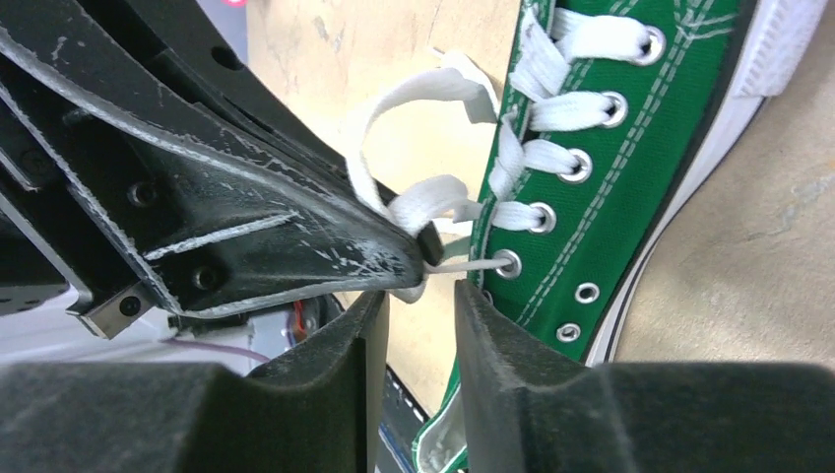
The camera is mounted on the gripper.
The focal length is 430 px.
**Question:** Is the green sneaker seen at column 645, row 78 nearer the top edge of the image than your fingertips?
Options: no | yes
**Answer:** yes

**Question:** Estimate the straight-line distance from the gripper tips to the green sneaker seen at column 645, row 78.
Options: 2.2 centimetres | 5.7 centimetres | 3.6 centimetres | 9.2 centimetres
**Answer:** 9.2 centimetres

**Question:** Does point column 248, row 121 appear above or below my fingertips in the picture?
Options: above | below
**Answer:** above

